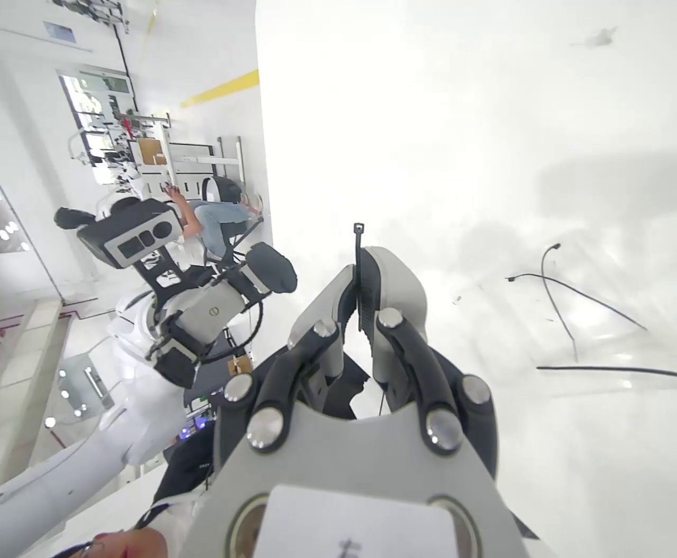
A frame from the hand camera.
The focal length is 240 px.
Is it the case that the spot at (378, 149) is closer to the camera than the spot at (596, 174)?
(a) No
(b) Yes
(a)

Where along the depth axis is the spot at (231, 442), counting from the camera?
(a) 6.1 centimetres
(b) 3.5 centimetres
(a)

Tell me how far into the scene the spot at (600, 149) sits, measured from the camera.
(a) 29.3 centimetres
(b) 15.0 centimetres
(b)

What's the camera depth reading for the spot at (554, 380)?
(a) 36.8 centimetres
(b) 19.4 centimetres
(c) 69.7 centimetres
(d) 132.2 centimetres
(b)

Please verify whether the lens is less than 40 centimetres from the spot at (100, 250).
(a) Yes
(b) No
(a)

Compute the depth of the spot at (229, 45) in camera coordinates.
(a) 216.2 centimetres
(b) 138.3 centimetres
(a)

